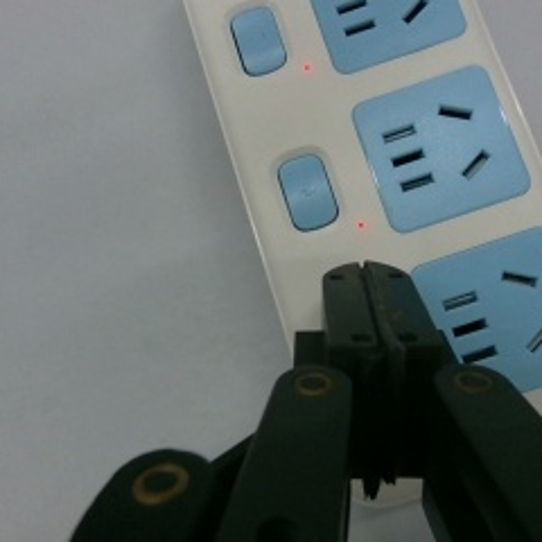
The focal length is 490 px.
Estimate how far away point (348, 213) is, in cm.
11.6
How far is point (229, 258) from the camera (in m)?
0.15
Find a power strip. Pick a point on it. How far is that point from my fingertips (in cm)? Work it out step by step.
Where the fingertips would meet: at (367, 299), depth ~ 11.2 cm
Power strip: at (387, 163), depth ~ 11.7 cm
Ahead = object depth - fingertip depth = 11.7 - 11.2 = 0.5 cm
Right of the fingertips ~ 0.5 cm
Down from the fingertips ~ -3.2 cm
Total distance = sqrt(ahead**2 + right**2 + down**2) = sqrt(0.5**2 + 0.5**2 + (-3.2)**2) = 3.3 cm
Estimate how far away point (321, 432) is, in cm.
6.1
